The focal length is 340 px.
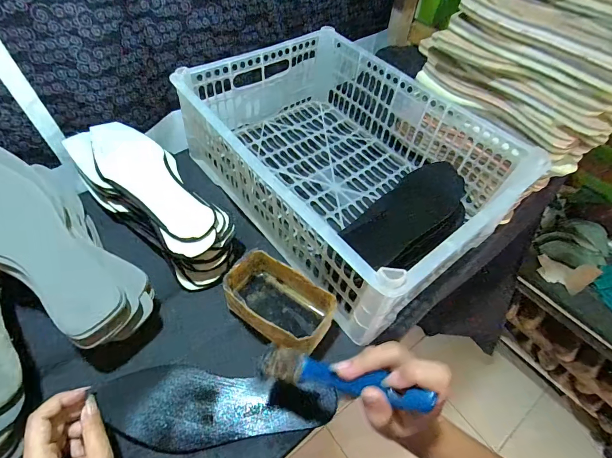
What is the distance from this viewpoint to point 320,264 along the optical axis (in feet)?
1.359

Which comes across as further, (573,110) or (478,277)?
(478,277)

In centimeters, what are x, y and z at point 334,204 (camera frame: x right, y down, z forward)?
(4.6, -3.9, 54.1)

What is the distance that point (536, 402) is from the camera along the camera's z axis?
121.8 centimetres

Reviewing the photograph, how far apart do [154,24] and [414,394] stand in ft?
2.264

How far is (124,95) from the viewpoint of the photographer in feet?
1.993

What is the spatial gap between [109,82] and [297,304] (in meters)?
0.498

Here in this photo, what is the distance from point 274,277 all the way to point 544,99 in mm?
413

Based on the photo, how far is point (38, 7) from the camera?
47.4cm

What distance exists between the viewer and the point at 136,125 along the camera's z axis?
0.651m

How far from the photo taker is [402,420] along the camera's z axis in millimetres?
251

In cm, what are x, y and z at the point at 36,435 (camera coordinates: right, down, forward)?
(-21.9, 16.9, 27.5)

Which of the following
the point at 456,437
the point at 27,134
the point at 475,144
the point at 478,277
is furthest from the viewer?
the point at 478,277

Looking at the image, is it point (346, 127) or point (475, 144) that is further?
point (346, 127)

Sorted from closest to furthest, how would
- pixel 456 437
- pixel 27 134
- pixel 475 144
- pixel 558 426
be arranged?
pixel 456 437, pixel 475 144, pixel 27 134, pixel 558 426

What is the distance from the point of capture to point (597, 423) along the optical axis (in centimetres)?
101.4

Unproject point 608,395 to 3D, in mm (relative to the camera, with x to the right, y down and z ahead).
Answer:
(765, 422, 855)

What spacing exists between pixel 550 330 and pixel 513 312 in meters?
0.096

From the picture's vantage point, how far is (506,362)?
122.7 cm

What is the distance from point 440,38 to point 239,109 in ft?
1.097

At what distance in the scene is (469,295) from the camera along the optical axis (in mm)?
1079

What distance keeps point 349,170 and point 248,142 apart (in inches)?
7.40

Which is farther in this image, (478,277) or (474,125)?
(478,277)
